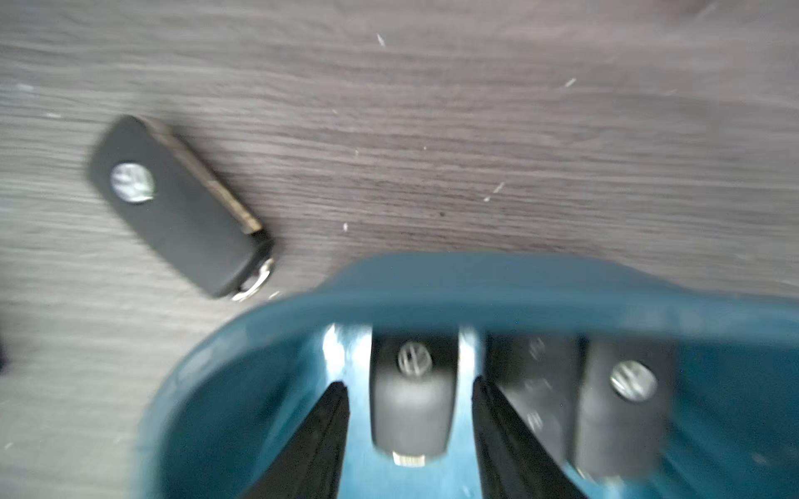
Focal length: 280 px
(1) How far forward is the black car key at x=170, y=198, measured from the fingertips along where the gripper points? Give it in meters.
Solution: 0.031
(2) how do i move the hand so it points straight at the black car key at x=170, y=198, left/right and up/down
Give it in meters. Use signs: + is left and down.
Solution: (0.082, -0.056)
